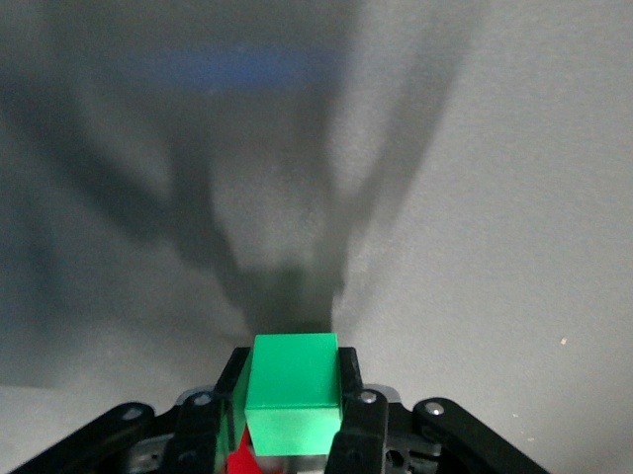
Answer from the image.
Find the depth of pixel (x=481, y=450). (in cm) 9.2 cm.
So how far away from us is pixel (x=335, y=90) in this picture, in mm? 119 mm.
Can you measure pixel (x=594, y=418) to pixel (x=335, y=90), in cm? 26.1 cm.
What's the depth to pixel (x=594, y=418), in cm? 24.0 cm.
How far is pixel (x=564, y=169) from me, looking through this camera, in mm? 137 mm.
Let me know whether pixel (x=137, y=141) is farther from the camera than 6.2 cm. Yes.
